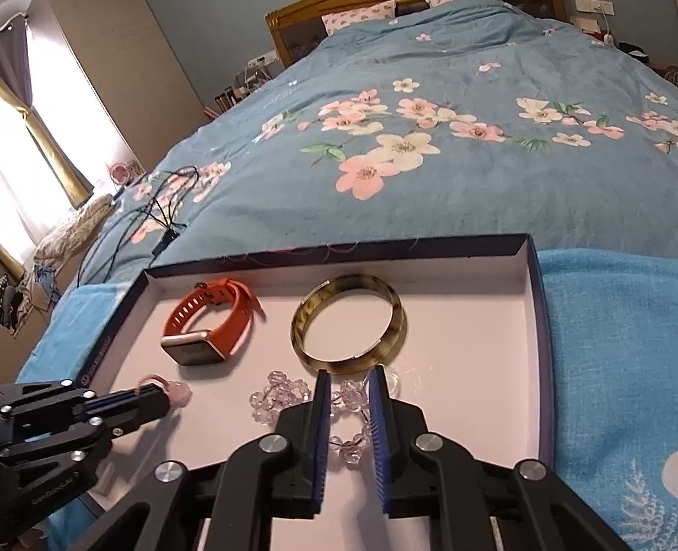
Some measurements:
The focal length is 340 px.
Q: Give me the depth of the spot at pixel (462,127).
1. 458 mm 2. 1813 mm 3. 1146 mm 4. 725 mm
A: 1
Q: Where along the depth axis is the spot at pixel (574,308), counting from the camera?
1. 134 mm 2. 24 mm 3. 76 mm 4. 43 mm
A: 1
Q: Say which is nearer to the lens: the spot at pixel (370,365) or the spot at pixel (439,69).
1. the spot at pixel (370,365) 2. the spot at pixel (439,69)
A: 1
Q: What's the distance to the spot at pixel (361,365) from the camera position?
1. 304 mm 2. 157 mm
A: 2
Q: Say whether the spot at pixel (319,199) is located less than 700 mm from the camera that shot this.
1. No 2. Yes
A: 2
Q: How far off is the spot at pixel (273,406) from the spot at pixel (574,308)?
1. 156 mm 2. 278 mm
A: 1
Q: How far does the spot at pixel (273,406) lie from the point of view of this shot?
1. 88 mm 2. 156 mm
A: 2
